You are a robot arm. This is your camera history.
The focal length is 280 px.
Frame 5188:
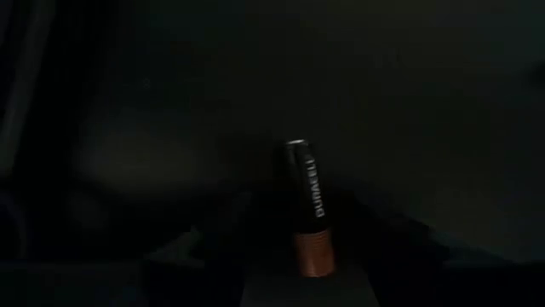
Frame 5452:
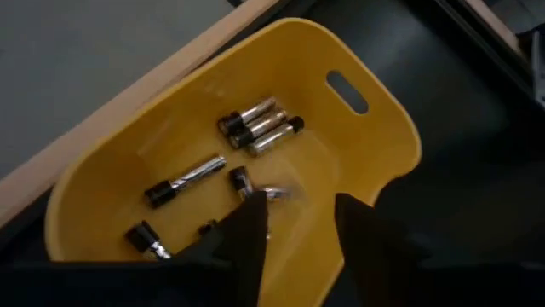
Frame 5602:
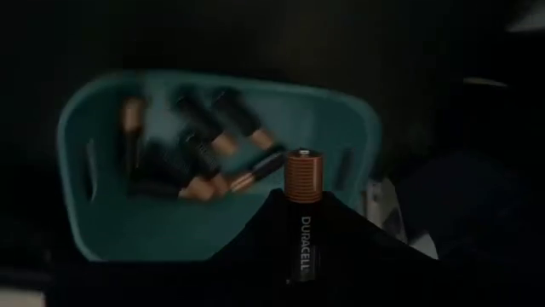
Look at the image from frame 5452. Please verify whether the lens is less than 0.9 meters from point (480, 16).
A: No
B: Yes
B
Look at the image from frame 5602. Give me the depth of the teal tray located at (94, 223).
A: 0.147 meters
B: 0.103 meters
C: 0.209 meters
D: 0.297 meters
A
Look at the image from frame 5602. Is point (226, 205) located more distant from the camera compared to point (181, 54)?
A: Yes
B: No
A
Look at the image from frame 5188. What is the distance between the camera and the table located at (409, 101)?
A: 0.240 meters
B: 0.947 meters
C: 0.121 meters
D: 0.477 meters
C
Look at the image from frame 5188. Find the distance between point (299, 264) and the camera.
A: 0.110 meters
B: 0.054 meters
A
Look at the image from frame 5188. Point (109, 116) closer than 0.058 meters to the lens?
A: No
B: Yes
A
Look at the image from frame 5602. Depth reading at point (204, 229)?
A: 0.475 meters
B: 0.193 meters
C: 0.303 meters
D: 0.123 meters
B
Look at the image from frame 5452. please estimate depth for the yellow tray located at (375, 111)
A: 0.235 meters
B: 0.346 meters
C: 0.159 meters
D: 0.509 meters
C
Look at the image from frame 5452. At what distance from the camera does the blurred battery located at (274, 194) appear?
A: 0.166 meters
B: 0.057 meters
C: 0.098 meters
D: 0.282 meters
A
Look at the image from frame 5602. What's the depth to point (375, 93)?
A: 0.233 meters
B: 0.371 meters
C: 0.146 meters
A
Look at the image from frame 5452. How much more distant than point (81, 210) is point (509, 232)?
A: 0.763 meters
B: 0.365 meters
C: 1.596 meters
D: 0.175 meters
D
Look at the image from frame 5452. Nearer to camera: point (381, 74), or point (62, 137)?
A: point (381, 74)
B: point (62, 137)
B
